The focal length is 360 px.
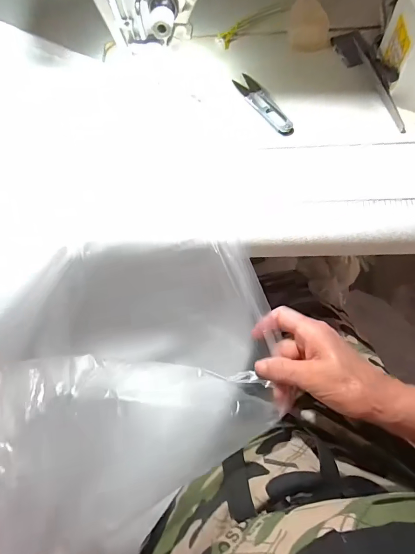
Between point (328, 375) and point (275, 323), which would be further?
point (275, 323)

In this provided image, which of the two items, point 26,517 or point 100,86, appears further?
point 100,86

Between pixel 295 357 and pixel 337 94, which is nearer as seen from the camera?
pixel 295 357

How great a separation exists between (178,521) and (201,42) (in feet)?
1.684

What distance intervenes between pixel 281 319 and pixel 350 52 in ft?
1.038

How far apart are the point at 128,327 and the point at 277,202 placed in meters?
0.211

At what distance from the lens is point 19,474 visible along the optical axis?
29.7cm

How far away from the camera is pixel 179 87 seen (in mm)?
405

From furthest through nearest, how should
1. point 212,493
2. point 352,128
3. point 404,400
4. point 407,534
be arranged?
point 352,128 → point 212,493 → point 404,400 → point 407,534

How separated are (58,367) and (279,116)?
0.334 m

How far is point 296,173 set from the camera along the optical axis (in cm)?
38.6

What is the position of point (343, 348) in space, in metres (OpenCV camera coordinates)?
(0.115, 0.061, 0.302)

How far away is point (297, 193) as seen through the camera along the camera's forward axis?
38.3 centimetres

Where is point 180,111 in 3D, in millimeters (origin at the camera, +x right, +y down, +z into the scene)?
(-30, -186, 402)

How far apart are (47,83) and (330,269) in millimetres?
419

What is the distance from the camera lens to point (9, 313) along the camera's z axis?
333mm

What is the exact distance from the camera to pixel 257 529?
0.249 metres

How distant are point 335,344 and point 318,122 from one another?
246mm

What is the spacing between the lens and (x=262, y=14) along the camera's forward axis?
0.427 metres

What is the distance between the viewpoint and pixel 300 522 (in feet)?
0.764

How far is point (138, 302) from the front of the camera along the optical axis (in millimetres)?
378

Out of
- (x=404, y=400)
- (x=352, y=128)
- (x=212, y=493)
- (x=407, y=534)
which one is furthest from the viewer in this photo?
(x=352, y=128)

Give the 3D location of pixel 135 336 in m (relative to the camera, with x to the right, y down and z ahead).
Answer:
(-0.079, 0.065, 0.392)
